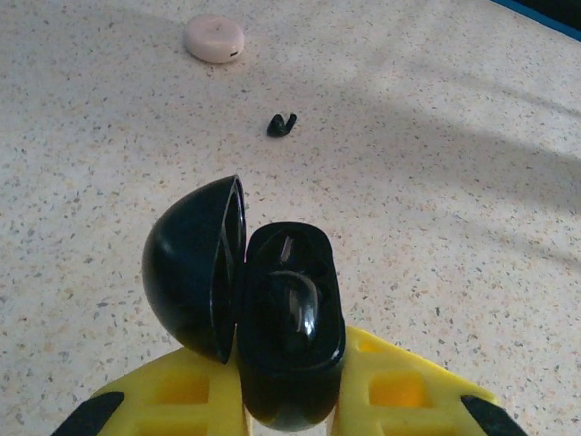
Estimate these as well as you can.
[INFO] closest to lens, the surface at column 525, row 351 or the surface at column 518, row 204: The surface at column 525, row 351.
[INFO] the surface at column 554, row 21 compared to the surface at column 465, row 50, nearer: The surface at column 465, row 50.
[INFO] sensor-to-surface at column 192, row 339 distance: 6.2 cm.
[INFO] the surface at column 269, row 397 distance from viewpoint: 6.5 cm.
